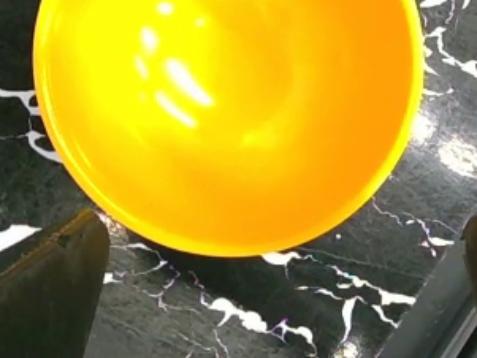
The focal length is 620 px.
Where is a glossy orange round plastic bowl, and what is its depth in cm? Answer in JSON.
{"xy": [227, 57], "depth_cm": 21.3}
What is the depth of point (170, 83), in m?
0.208
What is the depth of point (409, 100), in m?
0.182
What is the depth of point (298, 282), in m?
0.292
